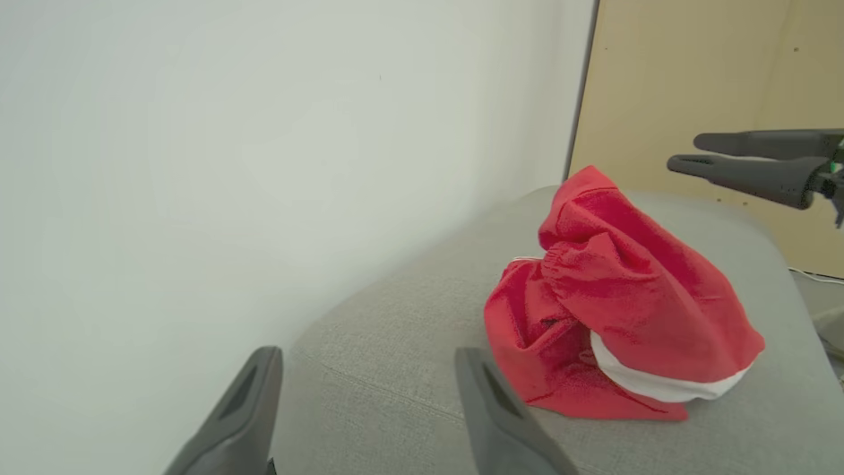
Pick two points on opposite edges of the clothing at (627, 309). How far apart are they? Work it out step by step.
True size ≈ 15.4 cm
Edges: (547, 408), (682, 243)
Apparent size = √((682 - 547)² + (408 - 243)²) = 213 px
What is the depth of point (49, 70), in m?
0.314
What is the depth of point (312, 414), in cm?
43.9
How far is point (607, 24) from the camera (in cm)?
140.7
